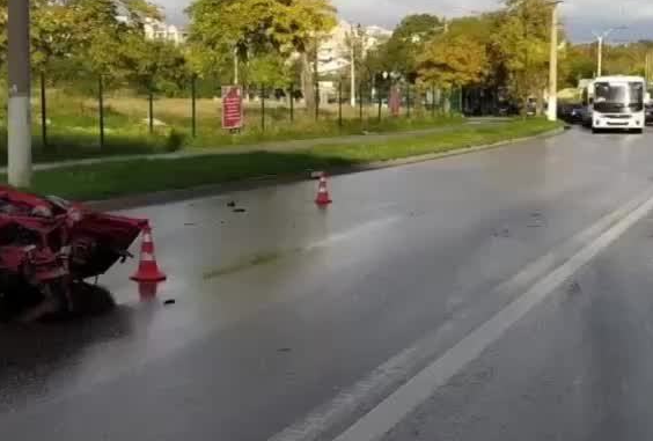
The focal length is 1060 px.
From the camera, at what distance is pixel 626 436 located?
225 inches

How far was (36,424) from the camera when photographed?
229 inches

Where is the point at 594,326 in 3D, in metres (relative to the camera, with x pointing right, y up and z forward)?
(2.03, -0.80, 8.38)

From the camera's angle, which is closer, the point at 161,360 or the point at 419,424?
the point at 419,424

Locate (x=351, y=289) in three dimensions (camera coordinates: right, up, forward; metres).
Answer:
(0.22, -0.63, 9.88)

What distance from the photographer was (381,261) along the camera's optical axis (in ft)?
38.2

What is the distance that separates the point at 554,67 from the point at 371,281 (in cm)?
5112

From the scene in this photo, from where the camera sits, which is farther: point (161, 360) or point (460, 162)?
point (460, 162)

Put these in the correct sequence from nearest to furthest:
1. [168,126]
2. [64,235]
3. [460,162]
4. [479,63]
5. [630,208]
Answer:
[64,235], [630,208], [460,162], [168,126], [479,63]

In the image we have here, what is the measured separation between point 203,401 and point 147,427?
57 cm

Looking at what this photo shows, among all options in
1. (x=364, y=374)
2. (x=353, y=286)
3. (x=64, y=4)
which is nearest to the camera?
(x=364, y=374)

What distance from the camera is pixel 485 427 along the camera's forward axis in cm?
586

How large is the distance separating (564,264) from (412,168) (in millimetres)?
16379

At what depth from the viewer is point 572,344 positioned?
25.5 ft

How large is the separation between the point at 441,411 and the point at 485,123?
2142 inches

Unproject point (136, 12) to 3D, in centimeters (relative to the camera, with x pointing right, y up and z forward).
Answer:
(-1095, 1199, 5969)

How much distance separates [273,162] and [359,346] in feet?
61.6

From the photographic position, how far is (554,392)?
654 centimetres

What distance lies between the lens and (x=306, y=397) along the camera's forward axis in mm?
6361

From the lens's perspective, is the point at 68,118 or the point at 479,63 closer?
the point at 68,118

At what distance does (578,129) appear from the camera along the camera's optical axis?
60.7m

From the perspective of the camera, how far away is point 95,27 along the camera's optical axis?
5795cm

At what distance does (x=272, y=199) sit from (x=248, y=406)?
13072mm
